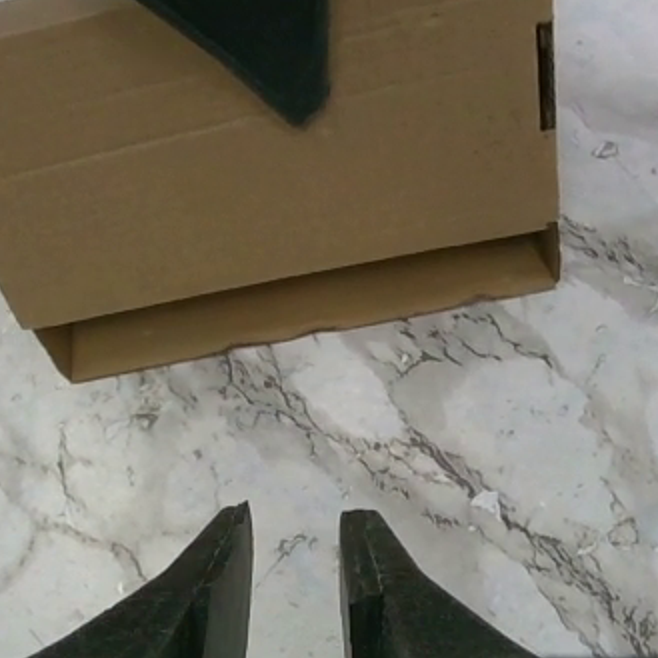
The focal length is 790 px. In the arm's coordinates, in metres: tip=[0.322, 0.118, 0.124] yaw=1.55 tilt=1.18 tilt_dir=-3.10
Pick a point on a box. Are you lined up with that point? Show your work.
Box: pixel (149, 213)
Going straight down, the gripper lands at: (361, 580)
Offset right in the image ≈ -0.055 m
Offset up in the image ≈ 0.105 m
Image right, in the arm's axes = (cos(yaw), sin(yaw)) = (cos(1.55), sin(1.55)) = (0.021, 1.000)
Image up, in the arm's axes = (-sin(yaw), cos(yaw)) = (-1.000, 0.021)
Move = offset right * image right + offset up * image up = -0.055 * (0.021, 1.000) + 0.105 * (-1.000, 0.021) = (-0.106, -0.053) m
Target = tip + move = (0.322, 0.118) + (-0.106, -0.053) = (0.216, 0.065) m
Length of the move = sqrt((-0.106)^2 + (-0.053)^2) = 0.119 m
Lined up (within 0.02 m)? 0.119 >= 0.02, so no
